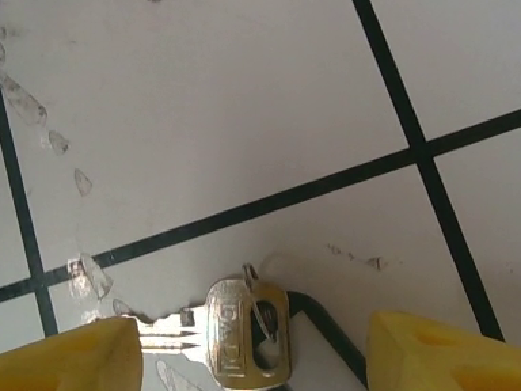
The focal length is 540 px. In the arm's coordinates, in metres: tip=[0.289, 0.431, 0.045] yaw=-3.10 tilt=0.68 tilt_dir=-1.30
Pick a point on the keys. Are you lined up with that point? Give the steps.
Keys: pixel (243, 331)
Going straight down, the gripper lands at: (275, 319)
Offset right in the image ≈ -0.007 m
Offset up in the image ≈ -0.003 m
Image right, in the arm's axes = (cos(yaw), sin(yaw)) = (cos(-3.10), sin(-3.10)) = (-0.999, -0.042)
Image up, in the arm's axes = (-sin(yaw), cos(yaw)) = (0.042, -0.999)
Move = offset right · image right + offset up · image up = -0.007 · (-0.999, -0.042) + (-0.003) · (0.042, -0.999) = (0.007, 0.003) m
Target = tip + move = (0.289, 0.431) + (0.007, 0.003) = (0.296, 0.434) m
Length of the move = √(0.007² + 0.003²) = 0.008 m
Lined up (within 0.02 m)? 0.008 < 0.02, so yes
